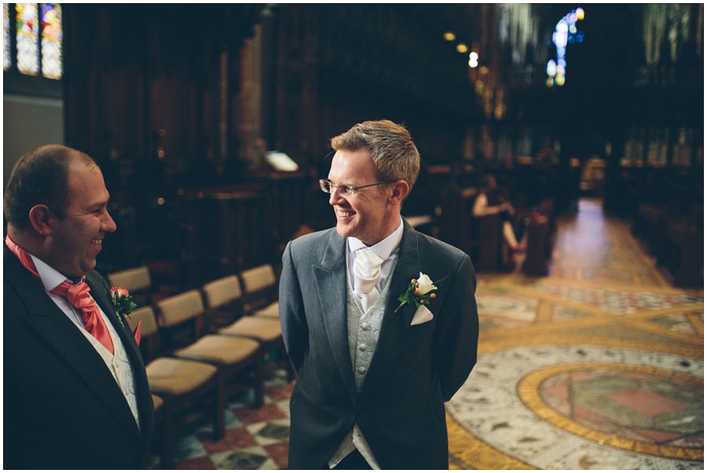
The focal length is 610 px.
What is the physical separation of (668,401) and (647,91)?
59.7ft

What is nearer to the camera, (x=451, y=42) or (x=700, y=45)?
(x=700, y=45)

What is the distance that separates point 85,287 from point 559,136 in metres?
24.4

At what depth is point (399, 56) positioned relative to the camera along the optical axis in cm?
1631

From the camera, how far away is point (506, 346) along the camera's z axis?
5.84 meters

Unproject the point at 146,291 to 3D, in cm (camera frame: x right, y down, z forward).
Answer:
(-150, 40, 443)

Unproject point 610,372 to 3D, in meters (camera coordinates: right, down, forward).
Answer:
(2.20, 1.16, 5.20)

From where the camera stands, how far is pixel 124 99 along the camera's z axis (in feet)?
27.8

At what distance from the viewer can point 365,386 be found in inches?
65.1

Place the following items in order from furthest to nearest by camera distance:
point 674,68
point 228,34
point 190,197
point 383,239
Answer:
point 674,68, point 228,34, point 190,197, point 383,239

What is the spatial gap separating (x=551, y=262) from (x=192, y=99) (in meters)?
6.57

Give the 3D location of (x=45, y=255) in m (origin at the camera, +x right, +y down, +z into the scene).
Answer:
(-0.67, 0.04, 1.33)

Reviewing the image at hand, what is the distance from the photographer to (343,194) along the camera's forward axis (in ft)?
5.26

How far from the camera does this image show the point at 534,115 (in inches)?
943

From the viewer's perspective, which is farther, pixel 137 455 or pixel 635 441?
pixel 635 441

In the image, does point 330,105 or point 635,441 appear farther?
point 330,105

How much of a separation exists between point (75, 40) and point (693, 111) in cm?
1496

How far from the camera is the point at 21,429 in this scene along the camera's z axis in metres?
1.25

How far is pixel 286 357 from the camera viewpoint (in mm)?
4984

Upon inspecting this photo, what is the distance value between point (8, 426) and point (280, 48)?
37.6 feet

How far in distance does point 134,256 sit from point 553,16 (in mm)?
28484

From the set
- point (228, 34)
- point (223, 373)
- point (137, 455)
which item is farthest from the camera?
point (228, 34)

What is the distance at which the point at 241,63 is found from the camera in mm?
12219
